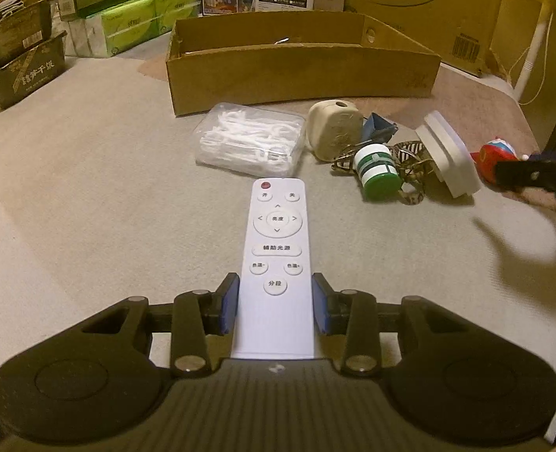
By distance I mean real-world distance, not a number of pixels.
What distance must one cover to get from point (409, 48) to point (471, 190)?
0.888 feet

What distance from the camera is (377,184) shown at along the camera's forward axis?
0.20 m

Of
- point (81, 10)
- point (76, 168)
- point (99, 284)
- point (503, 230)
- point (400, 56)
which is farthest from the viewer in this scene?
point (81, 10)

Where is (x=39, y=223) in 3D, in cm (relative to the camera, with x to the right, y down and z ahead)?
(-20.1, 0.2, 18.7)

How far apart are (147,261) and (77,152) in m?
0.17

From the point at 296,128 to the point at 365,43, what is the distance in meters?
0.36

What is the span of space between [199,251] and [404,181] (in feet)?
0.55

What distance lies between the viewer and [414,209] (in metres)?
0.22

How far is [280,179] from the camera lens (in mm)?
208

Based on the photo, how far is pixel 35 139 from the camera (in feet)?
0.86

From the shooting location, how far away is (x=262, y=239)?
0.535 feet

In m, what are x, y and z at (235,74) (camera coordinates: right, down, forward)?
(-0.042, -0.149, 0.259)

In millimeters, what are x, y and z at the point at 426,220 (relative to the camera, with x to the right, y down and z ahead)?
(117, -3, 209)

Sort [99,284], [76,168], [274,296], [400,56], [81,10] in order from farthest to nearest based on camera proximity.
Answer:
[81,10]
[400,56]
[76,168]
[99,284]
[274,296]

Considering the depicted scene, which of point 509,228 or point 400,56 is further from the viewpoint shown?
point 400,56

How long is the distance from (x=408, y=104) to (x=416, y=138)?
0.262 feet

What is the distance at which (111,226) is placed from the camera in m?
0.19

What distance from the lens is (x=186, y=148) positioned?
250 millimetres

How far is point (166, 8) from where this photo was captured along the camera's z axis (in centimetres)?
45.9

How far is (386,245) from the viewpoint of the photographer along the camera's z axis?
0.19m

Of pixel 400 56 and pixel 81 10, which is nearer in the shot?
pixel 400 56

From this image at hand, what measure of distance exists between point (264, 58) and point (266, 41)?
0.22m
